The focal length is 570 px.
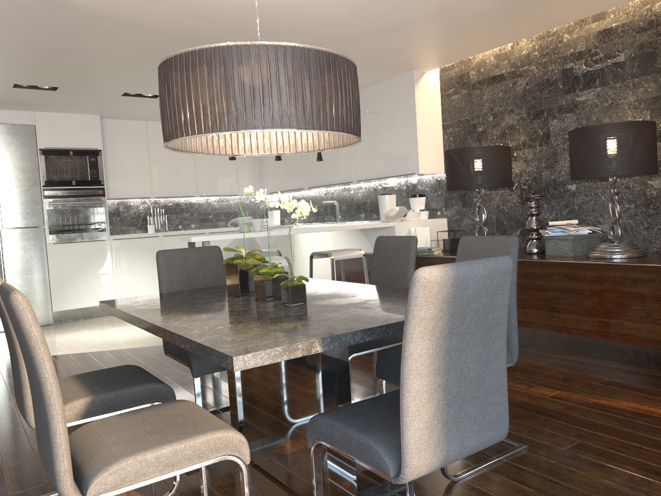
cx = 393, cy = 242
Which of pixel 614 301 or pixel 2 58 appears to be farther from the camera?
pixel 2 58

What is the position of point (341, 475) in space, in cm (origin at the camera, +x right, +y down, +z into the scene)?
(-19, 85, 207)

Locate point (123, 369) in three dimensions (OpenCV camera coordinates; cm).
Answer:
(-117, 55, 247)

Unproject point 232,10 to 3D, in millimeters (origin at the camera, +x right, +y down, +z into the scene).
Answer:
(-1071, -1544, 3786)

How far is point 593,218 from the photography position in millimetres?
4637

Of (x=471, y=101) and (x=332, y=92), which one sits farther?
(x=471, y=101)

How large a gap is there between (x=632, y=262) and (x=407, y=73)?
3119 millimetres

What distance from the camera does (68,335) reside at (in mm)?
5967

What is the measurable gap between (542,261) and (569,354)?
27.4 inches

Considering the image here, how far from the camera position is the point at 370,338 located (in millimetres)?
1712

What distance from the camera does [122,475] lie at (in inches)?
59.5

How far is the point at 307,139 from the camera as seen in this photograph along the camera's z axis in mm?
2342

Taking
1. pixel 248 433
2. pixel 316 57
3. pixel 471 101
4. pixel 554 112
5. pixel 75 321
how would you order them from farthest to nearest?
1. pixel 75 321
2. pixel 471 101
3. pixel 554 112
4. pixel 248 433
5. pixel 316 57

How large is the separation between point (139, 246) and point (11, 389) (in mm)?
3457

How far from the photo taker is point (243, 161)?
333 inches

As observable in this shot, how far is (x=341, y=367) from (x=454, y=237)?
156 inches

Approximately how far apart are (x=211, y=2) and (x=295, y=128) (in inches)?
83.2

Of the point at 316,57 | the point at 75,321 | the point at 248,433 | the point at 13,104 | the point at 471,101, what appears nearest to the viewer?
the point at 316,57

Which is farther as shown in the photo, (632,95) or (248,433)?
(632,95)

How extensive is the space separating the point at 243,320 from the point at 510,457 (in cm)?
134

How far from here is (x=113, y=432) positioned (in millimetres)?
1718

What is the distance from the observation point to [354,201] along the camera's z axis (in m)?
7.27

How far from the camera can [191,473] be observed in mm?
2513
